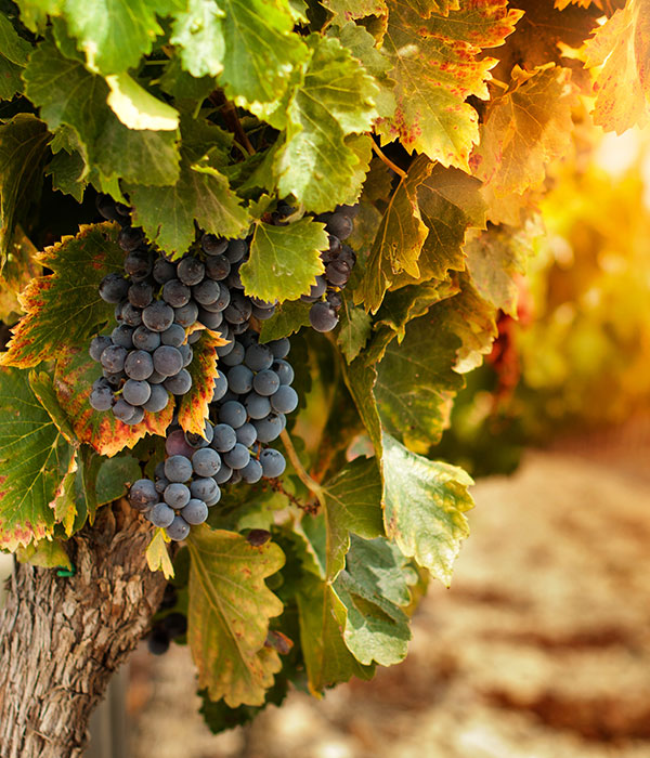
Input: Tell me: the grape stem at (x=301, y=468) or the leaf with red edges at (x=98, y=420), which is nearer the camera? Answer in a sentence.
Output: It looks like the leaf with red edges is nearer.
Input: Is it the grape leaf at (x=231, y=615) or the bunch of grapes at (x=333, y=270) that's farther from the camera? Answer in a sentence.
Output: The grape leaf is the farther one.
Input: Determine the distance from the grape leaf at (x=231, y=615) to the bunch of grapes at (x=333, y=270). Tell me briefly.
Output: Approximately 21.0 cm.
